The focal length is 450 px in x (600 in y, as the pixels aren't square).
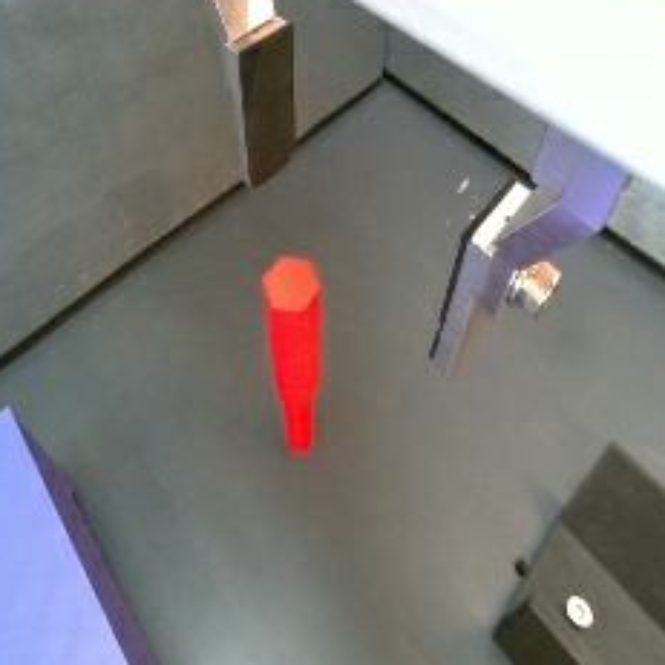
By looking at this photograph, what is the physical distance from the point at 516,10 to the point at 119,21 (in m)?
0.306

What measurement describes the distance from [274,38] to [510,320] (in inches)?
8.86

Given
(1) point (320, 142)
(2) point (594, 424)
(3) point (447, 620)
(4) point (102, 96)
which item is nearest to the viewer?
(3) point (447, 620)

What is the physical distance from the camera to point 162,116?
309 mm

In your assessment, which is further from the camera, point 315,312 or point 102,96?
point 102,96

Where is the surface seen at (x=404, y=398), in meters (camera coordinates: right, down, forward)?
(0.043, 0.029, 0.269)

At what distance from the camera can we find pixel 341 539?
230 mm

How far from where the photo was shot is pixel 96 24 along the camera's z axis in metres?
0.285

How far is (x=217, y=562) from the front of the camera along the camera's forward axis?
222mm

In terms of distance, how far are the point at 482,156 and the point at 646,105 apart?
1.108ft

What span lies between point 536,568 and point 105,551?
0.214 metres

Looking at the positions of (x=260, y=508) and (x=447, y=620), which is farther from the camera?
(x=260, y=508)

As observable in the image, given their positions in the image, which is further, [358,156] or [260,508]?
[358,156]

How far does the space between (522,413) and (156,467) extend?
210 mm

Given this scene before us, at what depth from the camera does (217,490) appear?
0.786ft

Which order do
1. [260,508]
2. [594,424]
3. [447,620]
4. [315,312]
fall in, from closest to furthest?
1. [315,312]
2. [447,620]
3. [260,508]
4. [594,424]

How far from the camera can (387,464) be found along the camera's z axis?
9.80 inches

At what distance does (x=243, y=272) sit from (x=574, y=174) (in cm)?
24.7

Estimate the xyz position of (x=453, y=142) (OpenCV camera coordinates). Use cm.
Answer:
(10.2, -12.1, 38.3)

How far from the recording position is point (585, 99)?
0.063m

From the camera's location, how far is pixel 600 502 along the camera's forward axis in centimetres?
22.0

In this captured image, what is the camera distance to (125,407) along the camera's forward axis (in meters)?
0.261

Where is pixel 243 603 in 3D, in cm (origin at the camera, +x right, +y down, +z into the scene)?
(-4.3, 9.8, 21.5)
